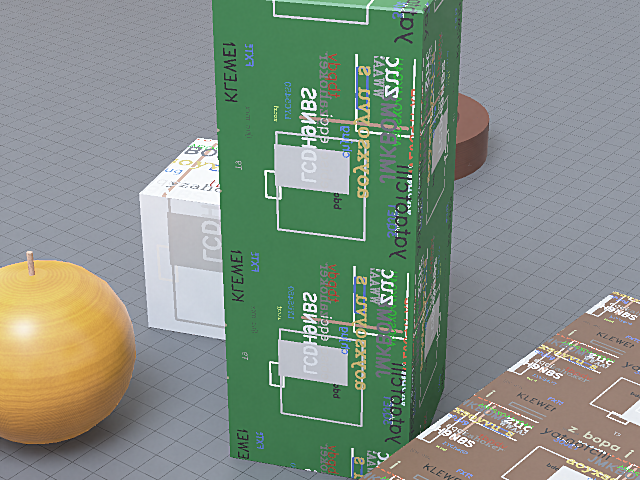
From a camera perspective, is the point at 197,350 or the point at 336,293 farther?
the point at 197,350

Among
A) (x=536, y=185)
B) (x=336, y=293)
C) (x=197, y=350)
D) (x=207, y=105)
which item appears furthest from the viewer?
(x=207, y=105)

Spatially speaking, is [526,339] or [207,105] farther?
[207,105]

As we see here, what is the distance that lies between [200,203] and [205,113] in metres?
0.30

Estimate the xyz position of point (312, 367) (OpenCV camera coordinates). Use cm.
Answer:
(-0.3, 5.0, 52.3)

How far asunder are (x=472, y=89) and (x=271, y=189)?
1.548 ft

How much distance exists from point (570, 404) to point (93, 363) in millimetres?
188

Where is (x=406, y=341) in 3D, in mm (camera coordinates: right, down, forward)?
(33, 38, 506)

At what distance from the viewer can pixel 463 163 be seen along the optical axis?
802 millimetres

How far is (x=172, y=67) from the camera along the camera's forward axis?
982mm

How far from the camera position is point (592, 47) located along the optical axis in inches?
40.15

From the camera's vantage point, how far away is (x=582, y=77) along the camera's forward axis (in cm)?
96.1

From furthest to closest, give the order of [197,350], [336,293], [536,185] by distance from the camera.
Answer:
[536,185] > [197,350] > [336,293]

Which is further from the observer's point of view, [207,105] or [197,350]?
[207,105]

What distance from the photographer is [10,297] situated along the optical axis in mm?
533

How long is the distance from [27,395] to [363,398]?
132 millimetres

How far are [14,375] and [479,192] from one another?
0.35 m

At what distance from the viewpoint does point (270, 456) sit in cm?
54.9

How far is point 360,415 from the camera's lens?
0.53 meters

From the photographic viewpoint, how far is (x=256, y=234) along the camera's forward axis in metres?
0.50

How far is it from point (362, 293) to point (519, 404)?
71mm

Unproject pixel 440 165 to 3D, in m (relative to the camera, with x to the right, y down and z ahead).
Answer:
(0.047, -0.029, 0.517)

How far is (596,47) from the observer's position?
102.0 cm
